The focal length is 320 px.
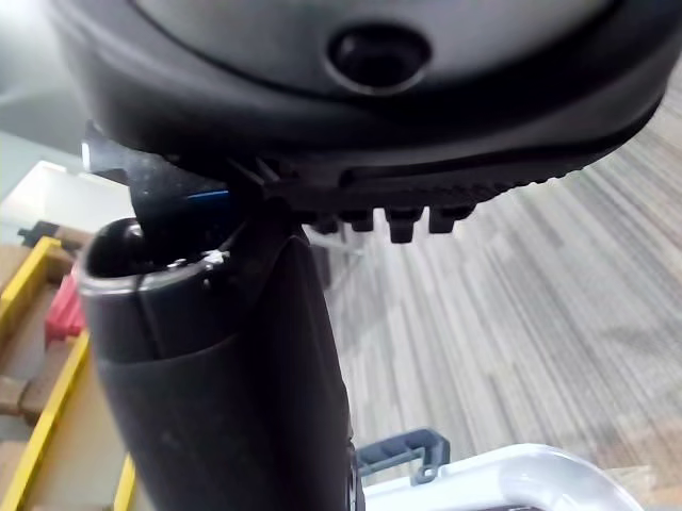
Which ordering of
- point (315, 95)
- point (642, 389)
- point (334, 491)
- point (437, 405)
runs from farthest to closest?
1. point (437, 405)
2. point (642, 389)
3. point (334, 491)
4. point (315, 95)

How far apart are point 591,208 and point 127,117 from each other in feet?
2.821

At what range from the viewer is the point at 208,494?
0.195 feet

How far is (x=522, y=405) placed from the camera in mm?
716

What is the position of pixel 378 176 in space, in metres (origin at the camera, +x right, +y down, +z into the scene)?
(0.006, -0.017, 0.067)

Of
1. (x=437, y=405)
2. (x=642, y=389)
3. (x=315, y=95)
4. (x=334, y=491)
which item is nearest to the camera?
(x=315, y=95)

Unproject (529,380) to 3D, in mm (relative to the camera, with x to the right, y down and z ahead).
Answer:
(403, 270, 718)

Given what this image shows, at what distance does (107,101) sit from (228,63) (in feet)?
0.074

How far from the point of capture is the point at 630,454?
523mm

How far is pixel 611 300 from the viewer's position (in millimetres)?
625

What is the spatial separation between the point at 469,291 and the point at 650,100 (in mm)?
897

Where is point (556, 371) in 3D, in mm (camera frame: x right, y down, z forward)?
(436, 233, 673)

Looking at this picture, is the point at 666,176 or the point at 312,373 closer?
the point at 312,373

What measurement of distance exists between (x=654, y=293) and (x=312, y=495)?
2.454ft

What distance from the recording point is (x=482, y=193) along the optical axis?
0.075 m

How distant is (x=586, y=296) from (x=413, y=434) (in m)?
0.616

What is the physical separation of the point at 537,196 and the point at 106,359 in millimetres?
924

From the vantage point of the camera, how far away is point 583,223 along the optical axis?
70.4 cm

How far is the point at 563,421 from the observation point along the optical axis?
63.8 cm

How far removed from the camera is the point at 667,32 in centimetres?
4.9

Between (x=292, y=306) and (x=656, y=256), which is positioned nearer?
(x=292, y=306)

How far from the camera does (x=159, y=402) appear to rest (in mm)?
54

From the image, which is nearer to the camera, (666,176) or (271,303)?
(271,303)
